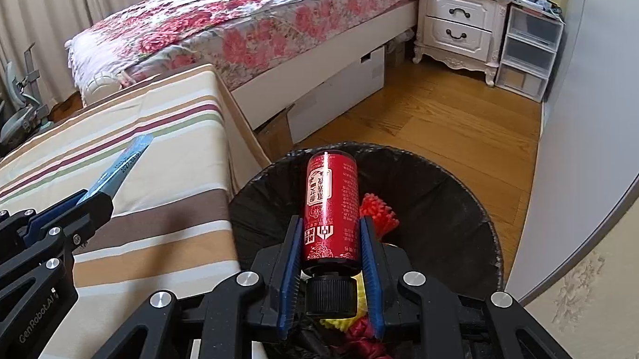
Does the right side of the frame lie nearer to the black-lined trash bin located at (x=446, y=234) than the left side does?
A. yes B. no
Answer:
A. yes
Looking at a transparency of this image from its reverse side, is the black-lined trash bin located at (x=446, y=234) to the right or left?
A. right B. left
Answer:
B. left
